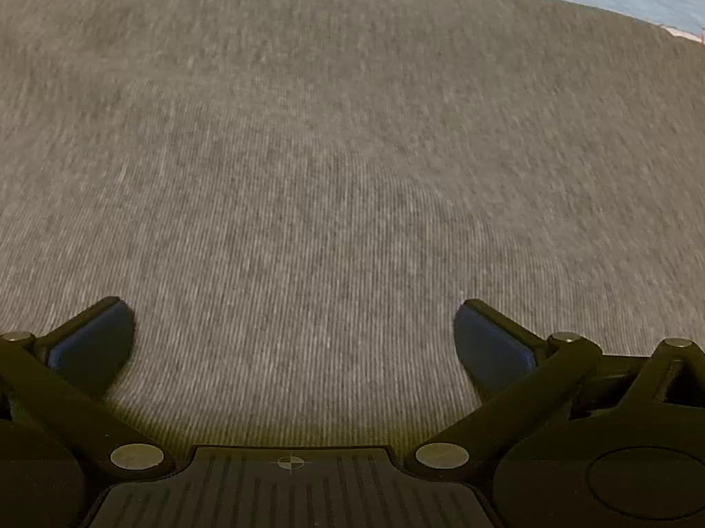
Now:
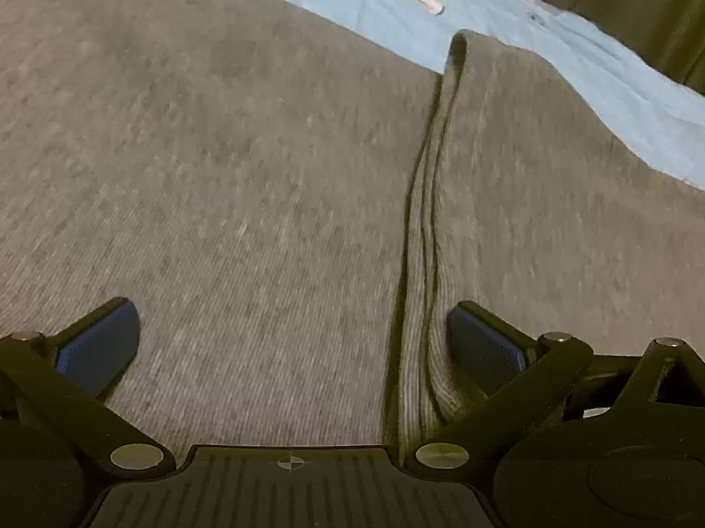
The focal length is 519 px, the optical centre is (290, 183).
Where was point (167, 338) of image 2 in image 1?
[48, 290]
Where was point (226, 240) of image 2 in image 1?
[99, 188]
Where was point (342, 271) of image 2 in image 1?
[218, 190]
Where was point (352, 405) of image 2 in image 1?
[237, 322]
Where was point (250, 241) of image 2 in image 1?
[122, 183]
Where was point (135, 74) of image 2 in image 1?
[14, 67]
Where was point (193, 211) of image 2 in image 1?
[68, 170]
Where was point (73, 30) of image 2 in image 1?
out of view
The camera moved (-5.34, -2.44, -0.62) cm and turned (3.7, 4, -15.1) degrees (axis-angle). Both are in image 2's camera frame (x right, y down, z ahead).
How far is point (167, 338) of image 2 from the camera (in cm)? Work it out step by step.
Match in image 1: (48, 290)
Lens distortion: too large to triangulate
Depth by eye ≈ 13.9 cm
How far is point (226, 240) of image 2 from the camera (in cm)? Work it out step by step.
Match in image 1: (99, 188)
Lens distortion: too large to triangulate
Depth by eye ≈ 16.5 cm
